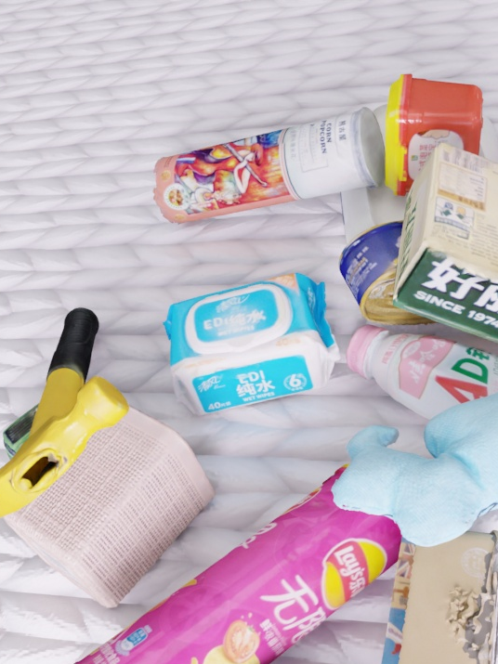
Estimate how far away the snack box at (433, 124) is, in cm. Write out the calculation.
Edges: (404, 74), (404, 195)
Actual size across the view ≈ 10.6 cm
Size in pixels = 195 - 74 = 121 px
Focal length ≈ 850 px
Depth = focal length × actual size / size in pixels = 850 × 10.6 / 121 = 74.5 cm
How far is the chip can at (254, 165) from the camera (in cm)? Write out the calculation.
Edges: (153, 190), (384, 146)
Actual size across the view ≈ 22.2 cm
Size in pixels = √((384 - 153)² + (190 - 146)²) = 235 px
Depth = focal length × actual size / size in pixels = 850 × 22.2 / 235 = 80.3 cm
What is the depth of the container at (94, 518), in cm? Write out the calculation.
Edges: (53, 568), (183, 438)
Actual size across the view ≈ 12.9 cm
Size in pixels = √((183 - 53)² + (568 - 438)²) = 184 px
Depth = focal length × actual size / size in pixels = 850 × 12.9 / 184 = 59.6 cm
